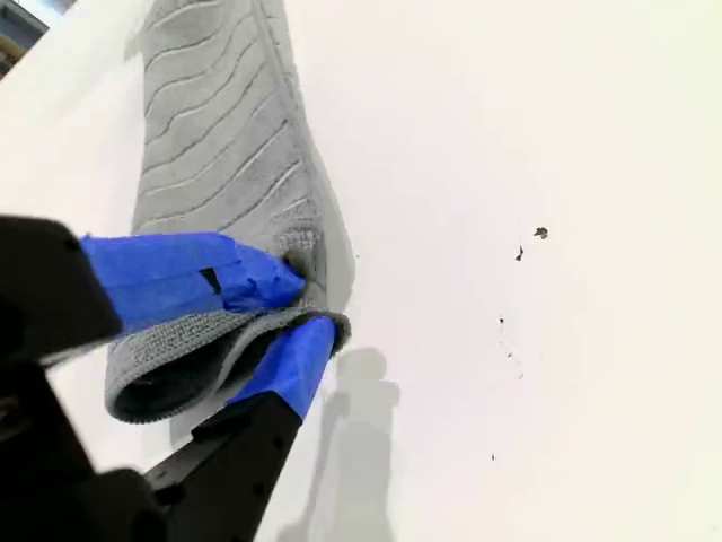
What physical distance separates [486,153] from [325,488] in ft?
0.399

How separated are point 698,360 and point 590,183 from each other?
57mm

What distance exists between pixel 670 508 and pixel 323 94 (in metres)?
0.200

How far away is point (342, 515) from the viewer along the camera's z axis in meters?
0.153

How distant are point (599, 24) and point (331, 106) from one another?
0.110 metres

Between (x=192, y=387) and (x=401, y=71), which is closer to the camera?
(x=192, y=387)

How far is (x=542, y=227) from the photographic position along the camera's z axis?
0.153 meters

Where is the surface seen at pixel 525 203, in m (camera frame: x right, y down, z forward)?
(0.050, -0.021, 0.159)

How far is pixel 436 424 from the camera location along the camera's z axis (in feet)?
0.484

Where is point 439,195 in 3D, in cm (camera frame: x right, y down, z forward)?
(2.6, -2.6, 17.8)

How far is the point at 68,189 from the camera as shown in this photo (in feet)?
1.108

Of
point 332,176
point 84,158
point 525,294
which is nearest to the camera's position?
point 525,294

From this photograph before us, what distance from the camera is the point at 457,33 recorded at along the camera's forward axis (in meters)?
0.203

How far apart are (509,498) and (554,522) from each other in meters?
0.012

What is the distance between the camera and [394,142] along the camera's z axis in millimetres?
199

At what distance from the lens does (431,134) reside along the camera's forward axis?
0.190 metres

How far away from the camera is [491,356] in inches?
5.76

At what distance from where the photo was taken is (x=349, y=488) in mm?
155

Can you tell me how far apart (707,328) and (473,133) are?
0.096m

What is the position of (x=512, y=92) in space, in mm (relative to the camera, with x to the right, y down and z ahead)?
(51, -62, 178)

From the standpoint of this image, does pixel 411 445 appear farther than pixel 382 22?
No

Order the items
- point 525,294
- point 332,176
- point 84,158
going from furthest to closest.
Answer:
1. point 84,158
2. point 332,176
3. point 525,294

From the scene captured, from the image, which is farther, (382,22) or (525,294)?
(382,22)
